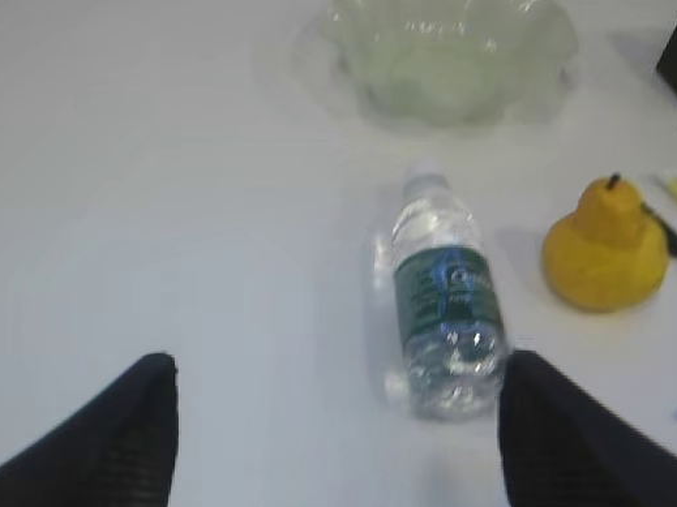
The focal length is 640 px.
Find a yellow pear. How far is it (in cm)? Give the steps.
Location: (604, 253)
Opposite edges: (563, 297), (647, 214)
Size in the image = sqrt((647 - 563)^2 + (297 - 214)^2) = 118 px
Real size: about 7.2 cm
Depth = focal length * real size / size in the image = 640 * 7.2 / 118 = 39.1 cm
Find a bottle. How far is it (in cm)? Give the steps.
Location: (455, 351)
Opposite edges: (397, 296), (491, 281)
Size in the image = sqrt((491 - 397)^2 + (296 - 281)^2) = 95 px
Real size: about 5.5 cm
Depth = focal length * real size / size in the image = 640 * 5.5 / 95 = 37.1 cm
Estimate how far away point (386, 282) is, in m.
0.438
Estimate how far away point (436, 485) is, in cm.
35.0
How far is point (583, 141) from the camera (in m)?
0.540
